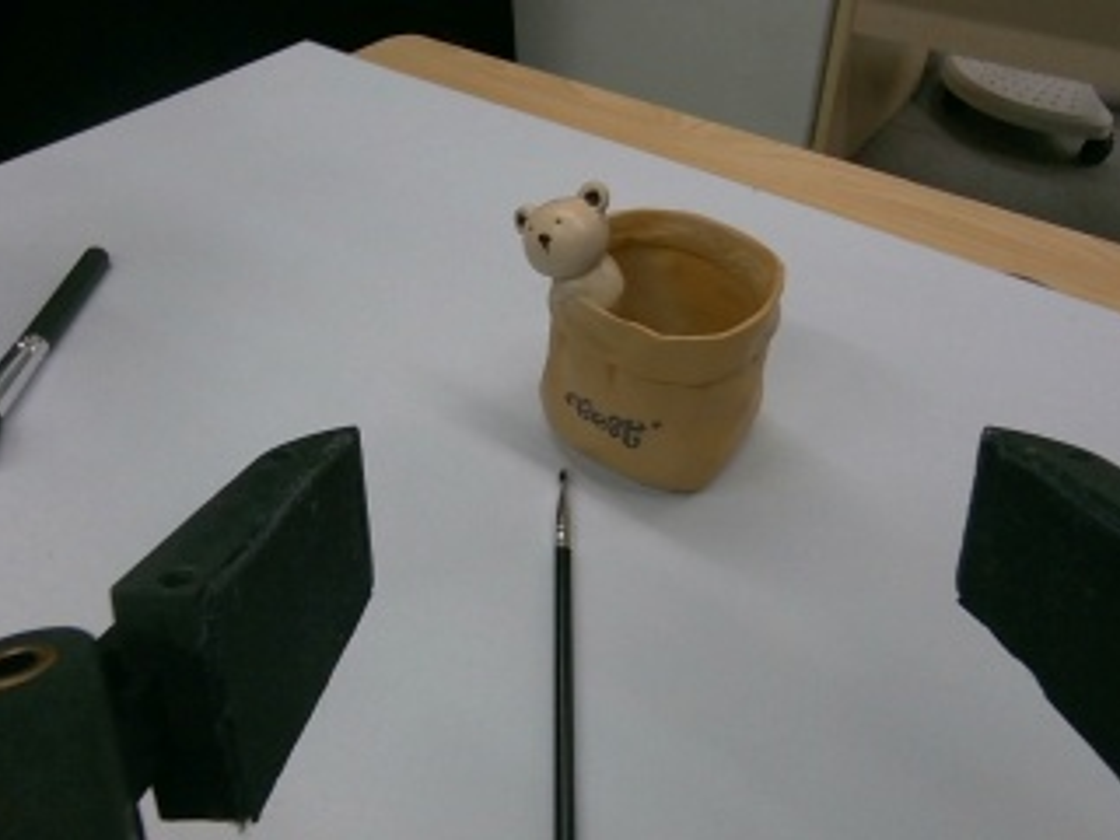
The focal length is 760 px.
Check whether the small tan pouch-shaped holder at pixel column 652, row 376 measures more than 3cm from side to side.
yes
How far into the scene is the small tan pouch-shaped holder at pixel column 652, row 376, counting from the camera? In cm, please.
24.1cm
